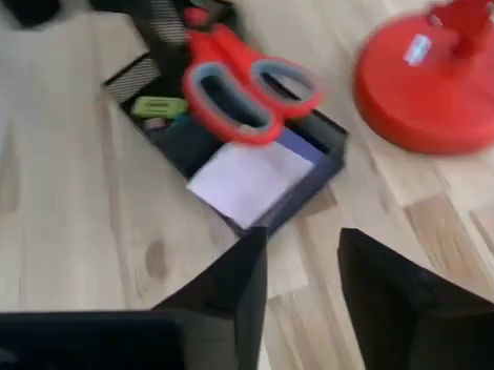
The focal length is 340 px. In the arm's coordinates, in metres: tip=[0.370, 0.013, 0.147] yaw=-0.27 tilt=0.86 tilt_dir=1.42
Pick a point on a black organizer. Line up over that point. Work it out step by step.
Black organizer: pixel (321, 171)
Where the gripper would land: (318, 308)
Gap right in the image ≈ 0.008 m
Gap up in the image ≈ 0.094 m
Image right, in the arm's axes = (cos(yaw), sin(yaw)) = (cos(-0.27), sin(-0.27)) = (0.964, -0.267)
Image up, in the arm's axes = (-sin(yaw), cos(yaw)) = (0.267, 0.964)
Move = gap right × image right + gap up × image up = 0.008 × (0.964, -0.267) + 0.094 × (0.267, 0.964) = (0.033, 0.088) m
Goal = tip + move = (0.370, 0.013) + (0.033, 0.088) = (0.403, 0.101) m
Length of the move = √(0.033² + 0.088²) = 0.094 m
Lined up before moving (within 0.02 m)? 0.094 ≥ 0.02, so no
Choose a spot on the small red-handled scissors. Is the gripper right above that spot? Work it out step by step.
Small red-handled scissors: pixel (237, 91)
Where the gripper would land: (318, 308)
Gap right in the image ≈ -0.045 m
Gap up in the image ≈ 0.128 m
Image right, in the arm's axes = (cos(yaw), sin(yaw)) = (cos(-0.27), sin(-0.27)) = (0.964, -0.267)
Image up, in the arm's axes = (-sin(yaw), cos(yaw)) = (0.267, 0.964)
Move = gap right × image right + gap up × image up = -0.045 × (0.964, -0.267) + 0.128 × (0.267, 0.964) = (-0.009, 0.135) m
Goal = tip + move = (0.370, 0.013) + (-0.009, 0.135) = (0.361, 0.148) m
Length of the move = √((-0.009)² + 0.135²) = 0.135 m
Lined up (within 0.02 m)? 0.135 ≥ 0.02, so no
